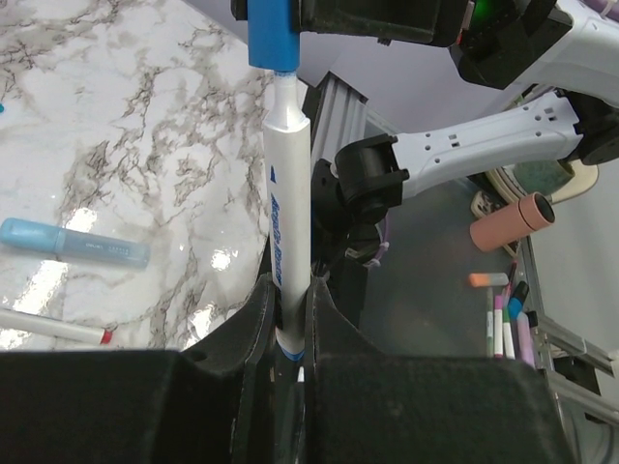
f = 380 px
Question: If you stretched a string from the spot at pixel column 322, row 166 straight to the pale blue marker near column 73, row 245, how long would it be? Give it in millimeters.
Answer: 342 millimeters

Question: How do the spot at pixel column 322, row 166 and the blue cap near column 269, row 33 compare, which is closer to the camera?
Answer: The blue cap near column 269, row 33

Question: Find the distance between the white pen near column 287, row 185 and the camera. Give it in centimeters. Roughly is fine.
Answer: 11 centimeters

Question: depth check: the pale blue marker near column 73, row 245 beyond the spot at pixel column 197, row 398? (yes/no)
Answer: Yes

